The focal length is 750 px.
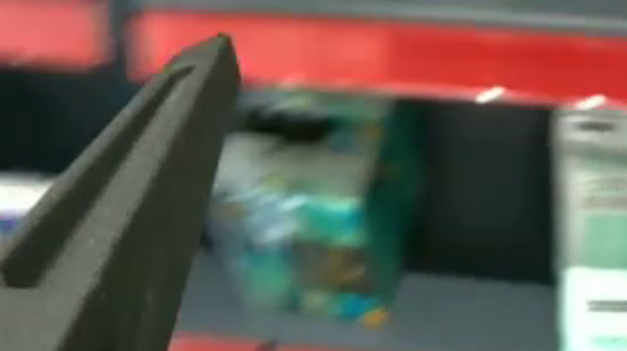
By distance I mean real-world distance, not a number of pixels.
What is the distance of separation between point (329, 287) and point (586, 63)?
1.211 ft

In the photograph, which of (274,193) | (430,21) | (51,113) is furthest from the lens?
(51,113)

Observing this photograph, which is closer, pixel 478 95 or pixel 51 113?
pixel 478 95

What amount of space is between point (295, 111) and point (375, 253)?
0.461 ft

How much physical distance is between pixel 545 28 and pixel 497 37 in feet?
0.089

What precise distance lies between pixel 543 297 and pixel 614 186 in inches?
5.19

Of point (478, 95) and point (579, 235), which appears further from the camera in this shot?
point (579, 235)

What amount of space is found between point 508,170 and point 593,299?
184mm

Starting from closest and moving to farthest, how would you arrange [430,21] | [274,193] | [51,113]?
[430,21] → [274,193] → [51,113]

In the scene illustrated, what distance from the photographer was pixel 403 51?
0.421 m

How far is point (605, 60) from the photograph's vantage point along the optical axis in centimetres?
39.0

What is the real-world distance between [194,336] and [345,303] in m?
0.143

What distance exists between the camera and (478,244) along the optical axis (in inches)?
30.22

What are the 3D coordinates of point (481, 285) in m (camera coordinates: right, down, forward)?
(0.166, 0.109, 0.742)

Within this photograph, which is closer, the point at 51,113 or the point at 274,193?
the point at 274,193

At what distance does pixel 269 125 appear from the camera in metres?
0.655

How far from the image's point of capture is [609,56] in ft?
1.273

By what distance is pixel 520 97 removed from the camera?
1.356 ft

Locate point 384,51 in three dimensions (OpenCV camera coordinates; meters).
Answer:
(0.040, -0.070, 0.423)

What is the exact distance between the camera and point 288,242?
2.163 feet

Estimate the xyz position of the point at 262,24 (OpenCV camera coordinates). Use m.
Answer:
(-0.027, -0.086, 0.437)

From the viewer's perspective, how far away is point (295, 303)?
734 millimetres

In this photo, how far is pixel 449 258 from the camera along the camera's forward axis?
2.508ft
